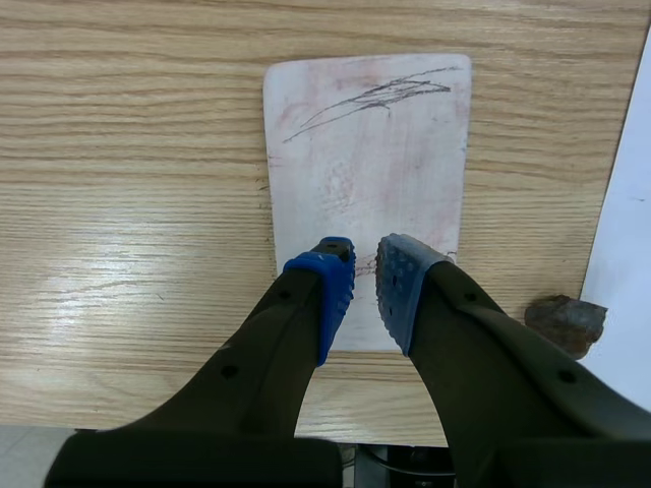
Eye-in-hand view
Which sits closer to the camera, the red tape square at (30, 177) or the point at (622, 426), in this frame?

not in this picture

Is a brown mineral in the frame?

yes

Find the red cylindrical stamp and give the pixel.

can't see any red cylindrical stamp

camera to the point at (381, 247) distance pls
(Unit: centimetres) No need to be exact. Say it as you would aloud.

thirteen centimetres

